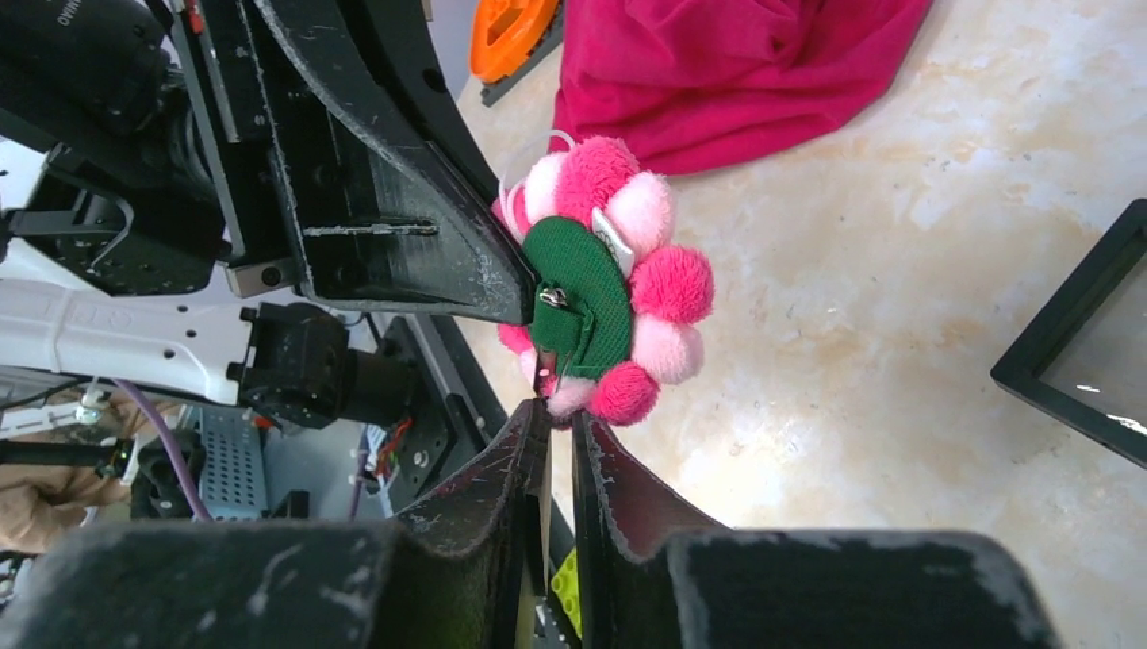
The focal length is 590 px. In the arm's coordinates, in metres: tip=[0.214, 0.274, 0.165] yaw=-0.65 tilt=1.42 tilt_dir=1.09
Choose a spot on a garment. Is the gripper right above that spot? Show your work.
Garment: at (714, 80)
Where the gripper would land: (831, 492)
Error right in the picture ~ 0.003 m
Error up in the picture ~ 0.202 m
Picture right, in the arm's axes = (cos(yaw), sin(yaw)) = (cos(-0.65), sin(-0.65)) = (0.796, -0.605)
Picture up, in the arm's axes = (-sin(yaw), cos(yaw)) = (0.605, 0.796)
Move = error right * picture right + error up * picture up = 0.003 * (0.796, -0.605) + 0.202 * (0.605, 0.796) = (0.125, 0.159) m
Goal = tip + move = (0.214, 0.274) + (0.125, 0.159) = (0.339, 0.433) m
Distance to move = sqrt(0.125**2 + 0.159**2) = 0.202 m
Lined up (within 0.02 m)? 0.202 >= 0.02, so no
